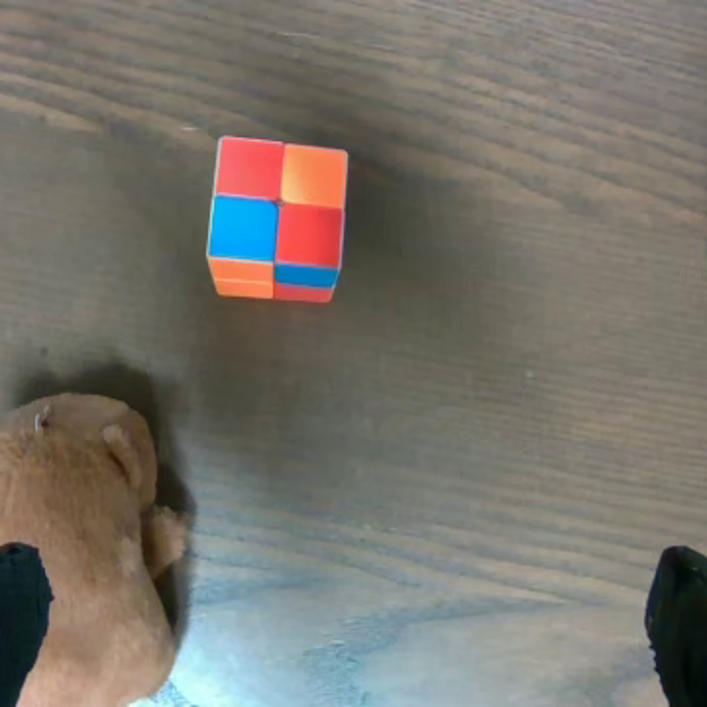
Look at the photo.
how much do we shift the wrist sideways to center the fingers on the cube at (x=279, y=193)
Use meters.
Left 0.022 m
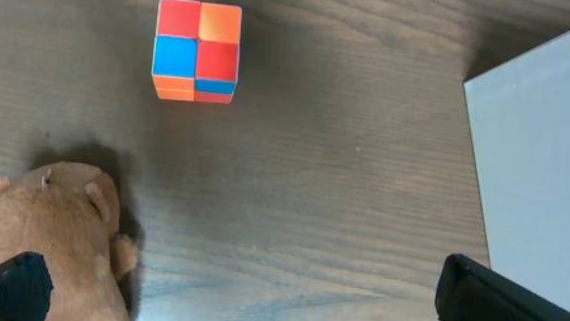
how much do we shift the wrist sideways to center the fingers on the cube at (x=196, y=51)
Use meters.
Left 0.023 m
